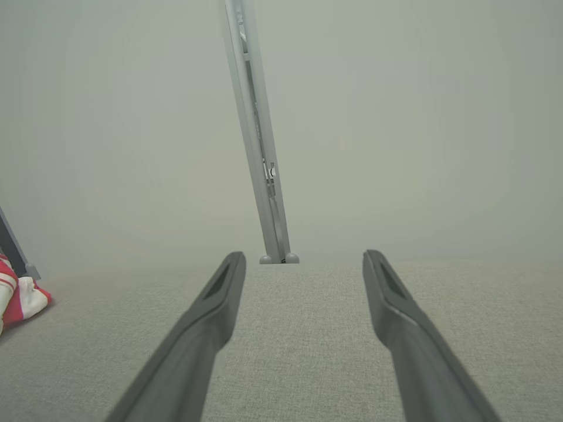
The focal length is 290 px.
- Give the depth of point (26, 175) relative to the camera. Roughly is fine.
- The camera is 98 cm from point (26, 175).
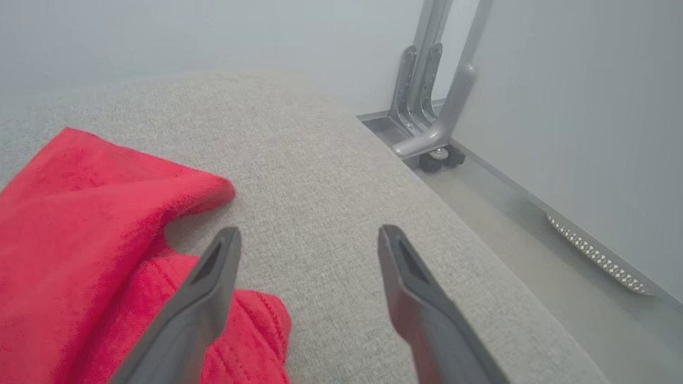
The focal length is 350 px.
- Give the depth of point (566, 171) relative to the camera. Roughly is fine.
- The camera is 60 cm from point (566, 171).
